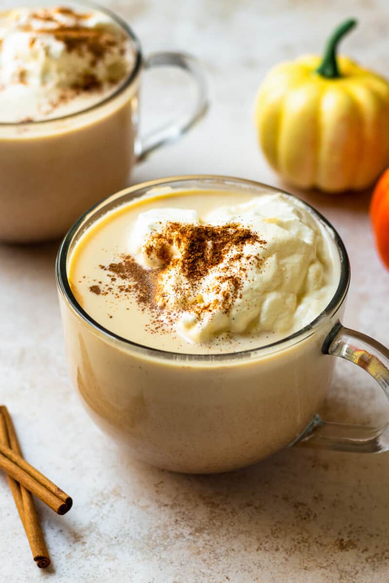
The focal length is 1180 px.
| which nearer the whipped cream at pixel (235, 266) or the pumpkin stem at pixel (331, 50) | whipped cream |
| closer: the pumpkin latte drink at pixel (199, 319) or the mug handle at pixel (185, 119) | pumpkin latte drink |
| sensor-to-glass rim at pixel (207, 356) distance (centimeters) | 36 |
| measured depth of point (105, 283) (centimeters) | 40 |
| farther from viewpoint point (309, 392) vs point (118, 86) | point (118, 86) |
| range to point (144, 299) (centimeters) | 39 |
